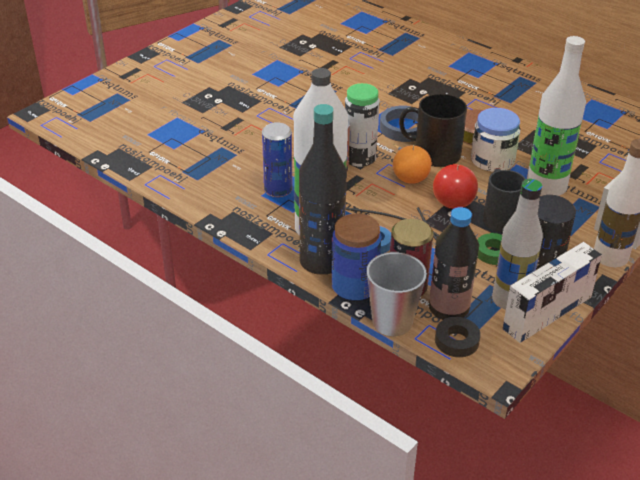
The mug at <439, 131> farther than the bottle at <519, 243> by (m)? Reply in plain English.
Roughly 0.3 metres.
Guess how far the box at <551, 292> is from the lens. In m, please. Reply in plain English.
It's about 1.5 metres away.
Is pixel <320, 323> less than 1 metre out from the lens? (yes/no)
No
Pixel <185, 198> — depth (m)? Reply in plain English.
The depth is 1.8 metres.
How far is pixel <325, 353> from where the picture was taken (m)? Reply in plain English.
That's 2.7 metres.
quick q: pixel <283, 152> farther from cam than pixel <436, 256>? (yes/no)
Yes
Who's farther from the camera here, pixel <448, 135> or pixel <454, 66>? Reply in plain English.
Pixel <454, 66> is the more distant one.
